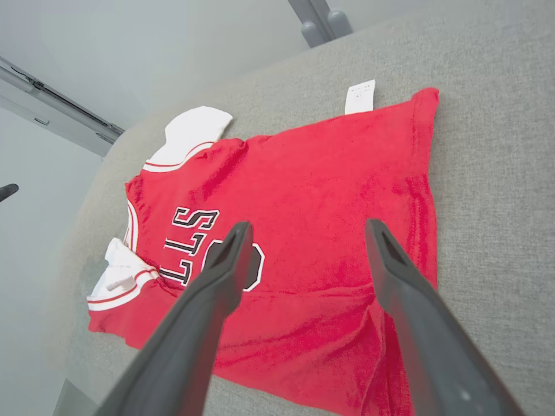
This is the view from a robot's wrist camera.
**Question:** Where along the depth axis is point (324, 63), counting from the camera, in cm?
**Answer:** About 33.7 centimetres.

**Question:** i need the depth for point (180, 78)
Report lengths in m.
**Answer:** 0.909 metres.

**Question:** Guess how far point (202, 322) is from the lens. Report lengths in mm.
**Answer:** 72 millimetres, roughly.

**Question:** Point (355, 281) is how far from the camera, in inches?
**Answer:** 8.0 inches.

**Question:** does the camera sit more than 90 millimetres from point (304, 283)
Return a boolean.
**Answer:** True

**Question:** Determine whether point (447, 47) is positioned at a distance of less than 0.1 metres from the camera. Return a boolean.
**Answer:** False

